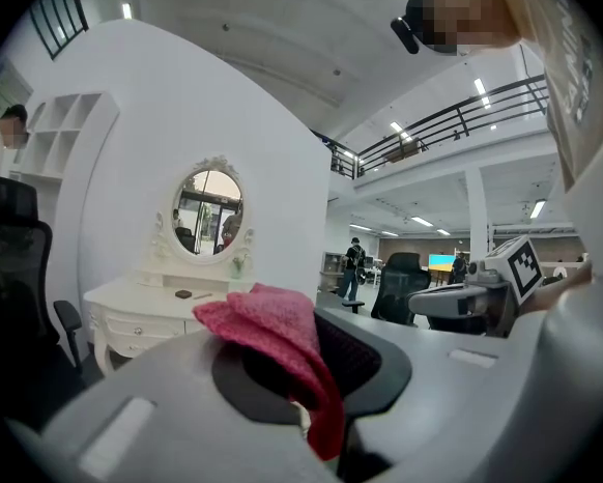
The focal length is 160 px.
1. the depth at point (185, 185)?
0.872 m from the camera.
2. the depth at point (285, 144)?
1.177 m from the camera.
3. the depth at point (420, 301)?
0.165 m from the camera.
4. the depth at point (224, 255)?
0.977 m from the camera.
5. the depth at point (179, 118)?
0.780 m from the camera.
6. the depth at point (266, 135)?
1.095 m from the camera.
